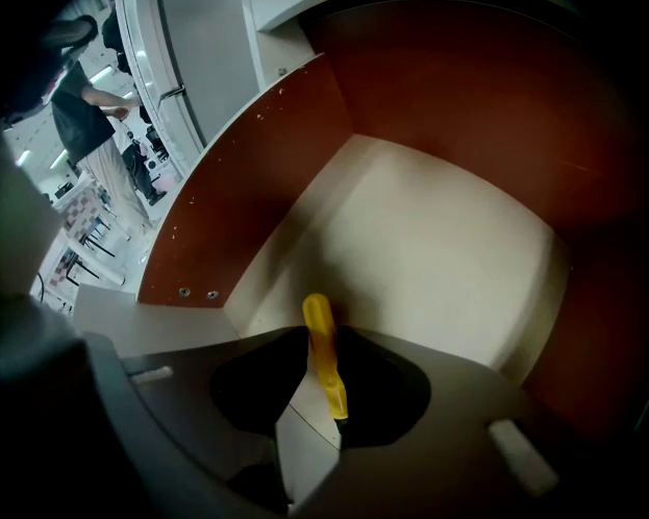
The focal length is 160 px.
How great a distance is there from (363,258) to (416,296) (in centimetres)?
5.4

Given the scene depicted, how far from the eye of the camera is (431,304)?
4.30 inches

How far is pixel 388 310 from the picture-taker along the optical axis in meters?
0.120

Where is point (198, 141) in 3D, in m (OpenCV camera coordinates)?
(-0.330, -0.304, 0.276)

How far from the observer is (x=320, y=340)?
10.6cm

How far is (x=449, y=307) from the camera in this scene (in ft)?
0.341

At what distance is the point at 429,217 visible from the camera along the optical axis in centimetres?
11.7

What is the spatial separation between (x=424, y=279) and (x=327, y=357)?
3.80 inches

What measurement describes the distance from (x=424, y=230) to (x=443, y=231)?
0.65 inches

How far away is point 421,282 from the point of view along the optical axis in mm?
114

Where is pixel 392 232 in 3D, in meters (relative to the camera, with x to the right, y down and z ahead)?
(0.058, -0.022, 0.126)

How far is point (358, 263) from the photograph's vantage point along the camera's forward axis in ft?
0.435

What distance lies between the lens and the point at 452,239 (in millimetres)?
109

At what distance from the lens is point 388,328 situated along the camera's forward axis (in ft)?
0.390

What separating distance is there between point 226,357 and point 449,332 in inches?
5.90

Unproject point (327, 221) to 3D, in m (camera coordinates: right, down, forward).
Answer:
(0.003, -0.036, 0.146)
